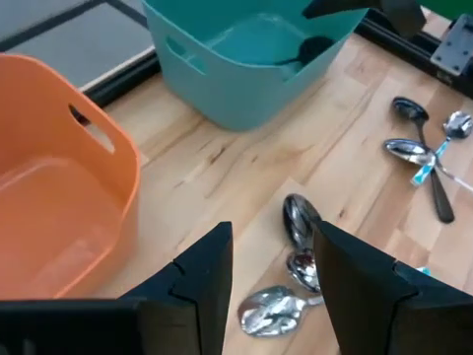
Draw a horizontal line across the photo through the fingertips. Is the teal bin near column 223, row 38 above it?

yes

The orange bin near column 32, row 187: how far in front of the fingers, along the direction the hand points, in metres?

0.198 metres

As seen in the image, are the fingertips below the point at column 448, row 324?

no

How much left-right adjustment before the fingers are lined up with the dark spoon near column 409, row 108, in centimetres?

right: 22.1 centimetres

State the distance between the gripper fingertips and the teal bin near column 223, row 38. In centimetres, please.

43.5 centimetres

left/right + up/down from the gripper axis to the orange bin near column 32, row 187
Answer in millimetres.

left: 224 millimetres; down: 60 millimetres

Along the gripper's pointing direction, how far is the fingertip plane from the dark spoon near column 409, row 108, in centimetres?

36.0 centimetres

